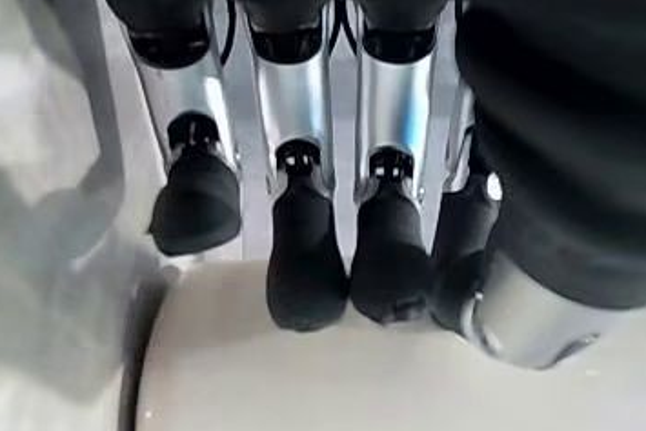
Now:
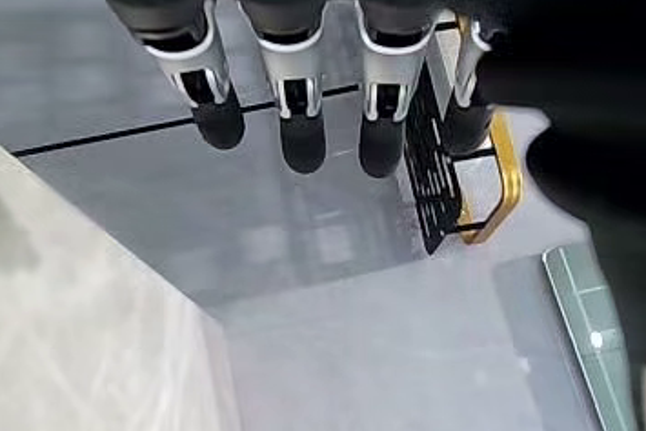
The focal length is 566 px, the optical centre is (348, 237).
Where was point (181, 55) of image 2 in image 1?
moved
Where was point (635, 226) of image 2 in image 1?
on the gripper
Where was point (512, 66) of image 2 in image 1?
on the gripper
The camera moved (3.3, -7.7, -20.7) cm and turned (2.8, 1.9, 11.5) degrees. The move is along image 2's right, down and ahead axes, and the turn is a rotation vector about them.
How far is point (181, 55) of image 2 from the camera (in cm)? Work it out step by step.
Match in image 1: it moved, so can't triangulate
Estimated depth ≈ 13.1 cm
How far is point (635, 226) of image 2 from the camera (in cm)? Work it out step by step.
Match in image 1: it moves with the camera, so can't triangulate
Estimated depth ≈ 6.4 cm
